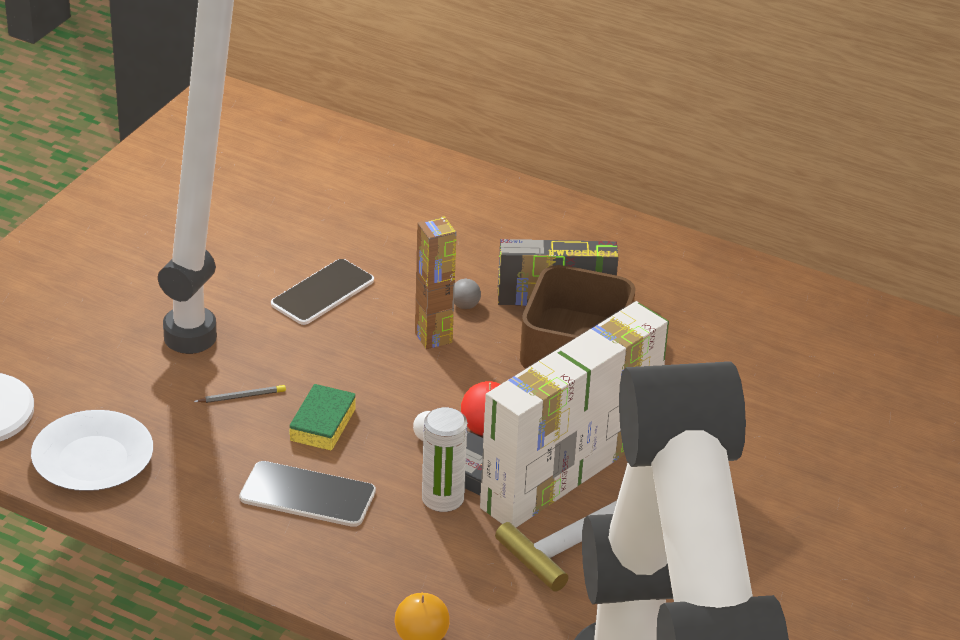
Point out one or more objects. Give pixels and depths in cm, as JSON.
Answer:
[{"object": "phone", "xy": [322, 291], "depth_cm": 313.6}, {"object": "box", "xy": [435, 282], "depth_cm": 299.0}]

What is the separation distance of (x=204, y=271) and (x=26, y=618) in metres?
0.98

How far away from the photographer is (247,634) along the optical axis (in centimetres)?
368.1

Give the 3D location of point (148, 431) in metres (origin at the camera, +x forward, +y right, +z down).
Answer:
(2.874, -0.426, 0.143)

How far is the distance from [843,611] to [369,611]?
0.57 meters

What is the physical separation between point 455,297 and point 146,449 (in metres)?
0.51

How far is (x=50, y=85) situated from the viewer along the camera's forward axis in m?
4.96

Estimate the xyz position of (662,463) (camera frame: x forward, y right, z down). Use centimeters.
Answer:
(216.5, 17.7, 13.9)

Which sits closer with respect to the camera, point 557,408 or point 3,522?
point 557,408

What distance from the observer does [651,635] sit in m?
2.51

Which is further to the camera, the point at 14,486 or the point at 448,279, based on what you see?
the point at 448,279

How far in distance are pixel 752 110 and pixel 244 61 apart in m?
0.87

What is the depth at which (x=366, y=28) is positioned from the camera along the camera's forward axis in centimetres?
339.1

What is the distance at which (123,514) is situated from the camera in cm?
278.0

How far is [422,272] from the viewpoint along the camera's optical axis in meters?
3.00

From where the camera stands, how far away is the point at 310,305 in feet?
10.21

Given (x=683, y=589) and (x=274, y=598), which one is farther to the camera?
(x=274, y=598)

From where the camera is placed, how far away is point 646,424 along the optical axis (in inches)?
84.89
